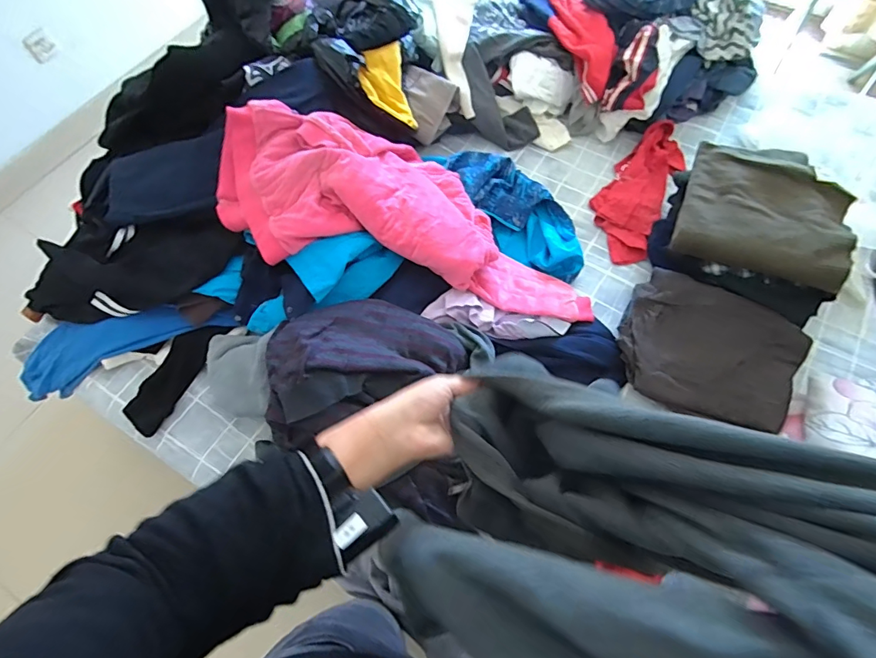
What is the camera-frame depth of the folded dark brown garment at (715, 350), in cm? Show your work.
Opposite edges: (620, 321), (792, 386)
Physical span parallel to the image plane ~ 37.0 cm
Apparent span = sqrt((792 - 620)**2 + (386 - 321)**2) = 184 px
Focal length ~ 460 px
Distance = focal length * physical span / apparent span = 460 * 37.0 / 184 = 92.5 cm
